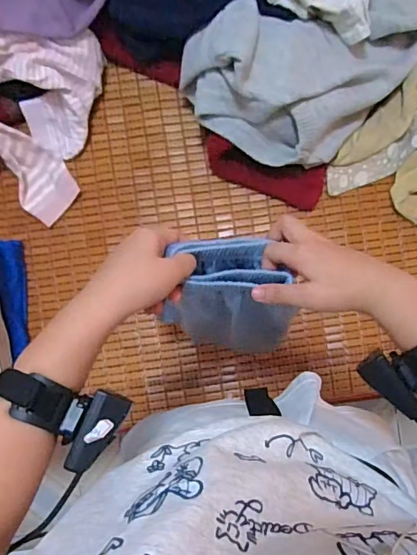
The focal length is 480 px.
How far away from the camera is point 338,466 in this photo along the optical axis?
378 millimetres

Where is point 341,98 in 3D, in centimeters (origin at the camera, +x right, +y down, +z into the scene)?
(22.0, -26.8, 82.5)

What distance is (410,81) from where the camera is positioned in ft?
2.844

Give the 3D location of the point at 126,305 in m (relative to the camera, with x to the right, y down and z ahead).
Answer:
(-0.063, 0.030, 0.397)

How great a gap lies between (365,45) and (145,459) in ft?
2.535

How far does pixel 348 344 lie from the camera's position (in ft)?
2.704

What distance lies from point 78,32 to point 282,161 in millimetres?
375

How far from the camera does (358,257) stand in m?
0.419

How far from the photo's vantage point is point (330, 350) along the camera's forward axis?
32.71 inches

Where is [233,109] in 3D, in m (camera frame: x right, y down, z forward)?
(0.047, -0.243, 0.819)

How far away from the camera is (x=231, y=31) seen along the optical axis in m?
0.792

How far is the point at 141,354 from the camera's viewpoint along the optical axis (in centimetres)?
83.6

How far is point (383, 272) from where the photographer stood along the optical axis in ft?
1.330

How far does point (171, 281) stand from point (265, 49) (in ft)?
1.717

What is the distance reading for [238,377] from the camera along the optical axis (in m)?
0.817

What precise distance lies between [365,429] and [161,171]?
23.77 inches
